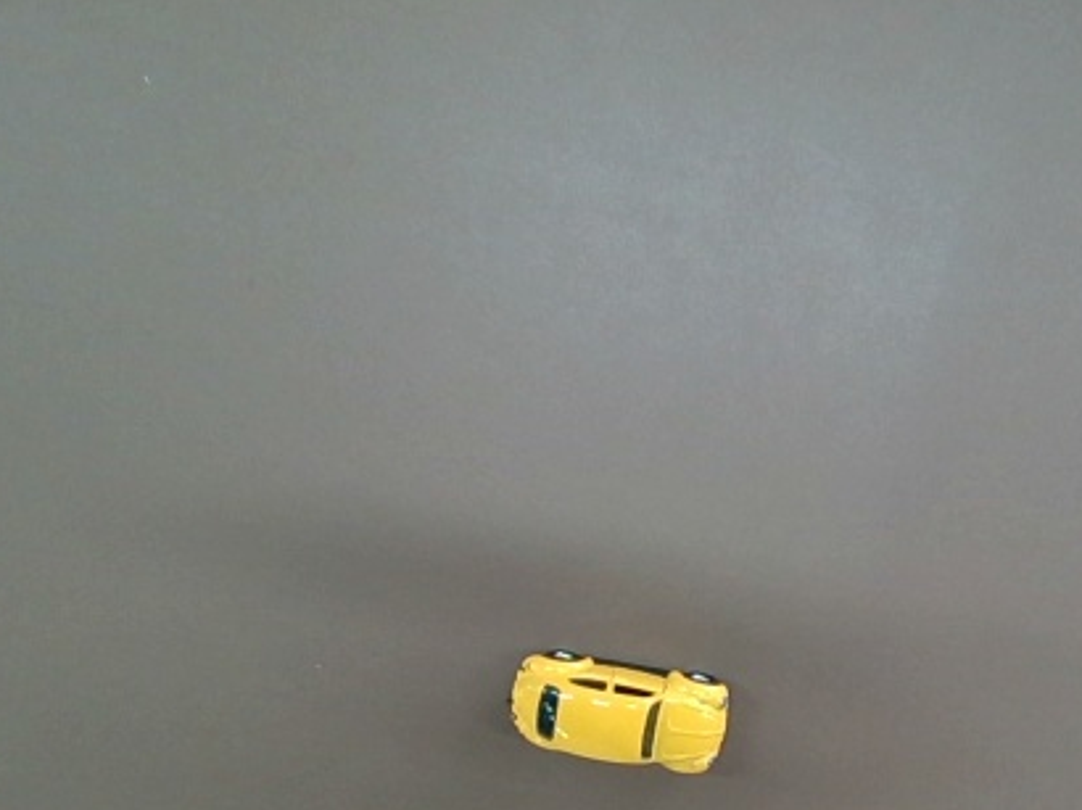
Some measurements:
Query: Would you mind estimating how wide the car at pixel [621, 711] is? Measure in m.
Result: 0.046 m
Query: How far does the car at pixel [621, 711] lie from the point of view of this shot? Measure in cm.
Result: 48.1 cm
